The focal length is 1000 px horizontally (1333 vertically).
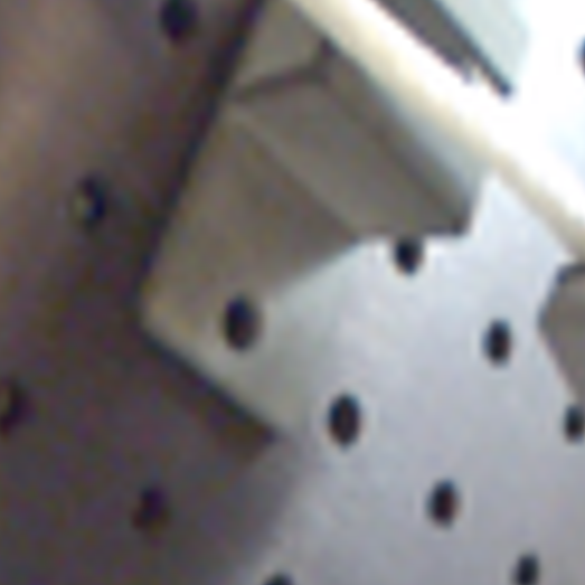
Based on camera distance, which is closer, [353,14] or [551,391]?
[353,14]

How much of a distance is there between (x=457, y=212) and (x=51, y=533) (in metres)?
0.066

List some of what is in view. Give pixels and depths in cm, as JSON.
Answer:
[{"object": "metal fixture", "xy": [334, 99], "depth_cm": 12.5}]

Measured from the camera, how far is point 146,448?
0.143 m

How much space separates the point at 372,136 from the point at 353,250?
0.094 feet

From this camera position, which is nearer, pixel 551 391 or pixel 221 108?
pixel 221 108

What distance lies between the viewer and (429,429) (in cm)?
16.9

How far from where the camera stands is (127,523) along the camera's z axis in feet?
0.463

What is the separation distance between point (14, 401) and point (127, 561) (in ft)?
0.082

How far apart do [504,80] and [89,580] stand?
0.265ft

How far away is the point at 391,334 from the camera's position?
165 mm

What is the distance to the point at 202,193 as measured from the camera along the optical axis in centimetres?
14.2

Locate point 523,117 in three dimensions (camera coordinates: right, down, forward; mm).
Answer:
(43, -24, 179)

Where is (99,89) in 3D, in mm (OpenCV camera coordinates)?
(-27, -21, 138)

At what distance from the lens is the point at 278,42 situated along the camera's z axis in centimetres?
14.1

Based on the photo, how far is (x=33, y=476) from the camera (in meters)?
0.134

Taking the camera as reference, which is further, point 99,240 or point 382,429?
point 382,429

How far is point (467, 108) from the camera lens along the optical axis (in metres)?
0.121
